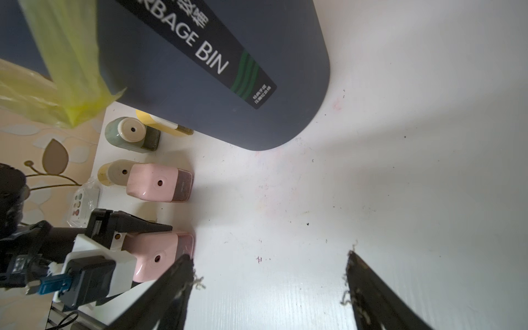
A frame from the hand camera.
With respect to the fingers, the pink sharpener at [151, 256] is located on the left.
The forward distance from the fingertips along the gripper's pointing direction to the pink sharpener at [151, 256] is 11.0 cm.
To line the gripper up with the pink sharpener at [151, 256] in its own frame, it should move 16.3 cm to the left and 13.6 cm down.
